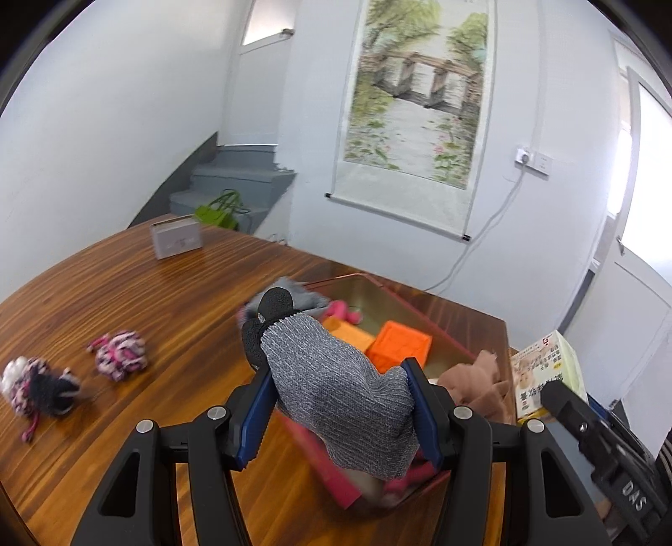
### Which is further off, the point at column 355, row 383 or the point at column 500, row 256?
The point at column 500, row 256

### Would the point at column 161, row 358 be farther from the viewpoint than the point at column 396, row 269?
Nope

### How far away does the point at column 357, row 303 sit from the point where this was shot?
36.8 cm

